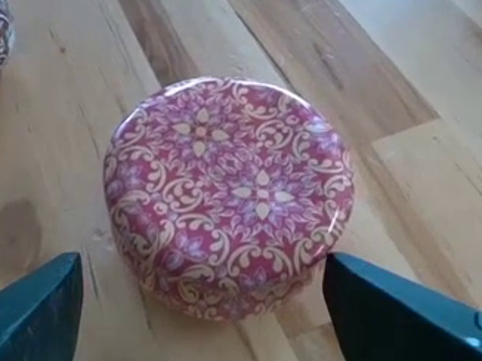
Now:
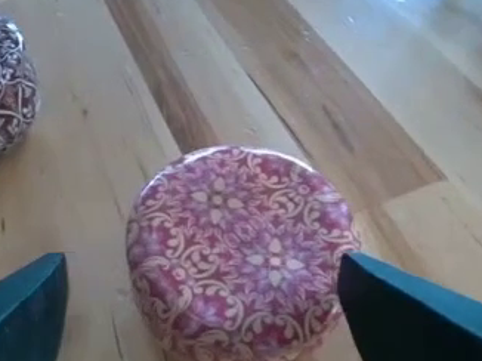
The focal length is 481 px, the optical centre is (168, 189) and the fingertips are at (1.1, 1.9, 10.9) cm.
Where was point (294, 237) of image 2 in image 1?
[283, 169]
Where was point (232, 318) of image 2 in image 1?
[218, 253]
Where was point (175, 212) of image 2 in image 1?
[155, 144]
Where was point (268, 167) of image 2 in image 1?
[255, 98]
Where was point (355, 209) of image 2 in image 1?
[345, 144]
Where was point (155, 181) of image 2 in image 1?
[135, 114]
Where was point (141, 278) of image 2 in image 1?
[120, 214]
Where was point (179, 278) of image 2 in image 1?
[161, 213]
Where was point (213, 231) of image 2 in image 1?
[197, 164]
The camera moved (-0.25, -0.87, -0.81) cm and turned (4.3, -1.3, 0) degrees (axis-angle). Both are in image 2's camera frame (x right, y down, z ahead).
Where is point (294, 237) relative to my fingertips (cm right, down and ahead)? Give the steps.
Match in image 1: (283, 169)
Lens distortion: small
Without the rotation = (283, 169) rotated by (-4.3, 1.3, 0) degrees = (295, 205)
Disparity in y = 205 - 237 = -32 px
Pixels from centre = 205 - 189 = 16 px
Depth = (focal length * move down - pixels from centre * move ahead) / disparity = (481 * (-0.87) - 16 * (-0.81)) / (-32) = (-418.47 - (-12.96)) / (-32) = -405.51 / (-32) = 12.7 cm
Right of the camera = (x - centre x) * depth / focal length = (294 - 168) * 12.7 / 481 = 3.3 cm
Down from the camera = (y - centre y) * depth / focal length = (237 - 189) * 12.7 / 481 = 1.3 cm
From the fingertips = (right, down, depth) - fingertips = (3.3, 1.3, 12.7) - (1.1, 1.9, 10.9) = (2.2, -0.6, 1.8) cm
Between the fingers? no
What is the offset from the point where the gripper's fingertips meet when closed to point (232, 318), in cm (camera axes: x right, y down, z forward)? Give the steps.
Match in image 1: (218, 253)
Lens distortion: small
Without the rotation = (218, 253) rotated by (-4.3, 1.3, 0) degrees = (230, 290)
Disparity in y = 290 - 318 = -28 px
Pixels from centre = 290 - 189 = 101 px
Depth = (focal length * move down - pixels from centre * move ahead) / disparity = (481 * (-0.87) - 101 * (-0.81)) / (-28) = (-418.47 - (-81.81)) / (-28) = -336.66 / (-28) = 12.0 cm
Right of the camera = (x - centre x) * depth / focal length = (232 - 168) * 12.0 / 481 = 1.6 cm
Down from the camera = (y - centre y) * depth / focal length = (318 - 189) * 12.0 / 481 = 3.2 cm
From the fingertips = (right, down, depth) - fingertips = (1.6, 3.2, 12.0) - (1.1, 1.9, 10.9) = (0.5, 1.3, 1.1) cm
Between the fingers? maybe
